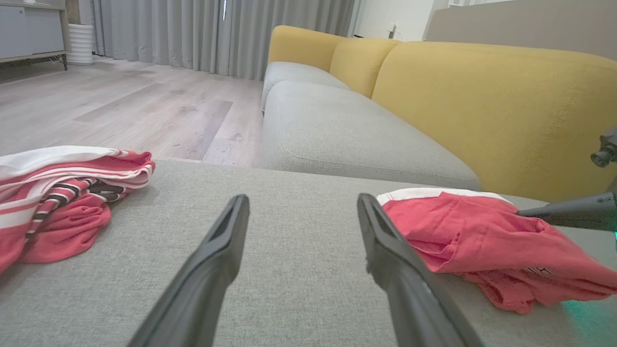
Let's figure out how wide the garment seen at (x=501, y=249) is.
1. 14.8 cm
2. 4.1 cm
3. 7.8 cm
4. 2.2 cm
3
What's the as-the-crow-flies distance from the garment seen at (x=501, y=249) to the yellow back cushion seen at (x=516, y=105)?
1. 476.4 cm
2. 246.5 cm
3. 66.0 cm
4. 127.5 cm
3
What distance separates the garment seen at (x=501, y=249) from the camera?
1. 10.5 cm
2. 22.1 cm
2
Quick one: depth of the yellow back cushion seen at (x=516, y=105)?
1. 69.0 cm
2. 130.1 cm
1
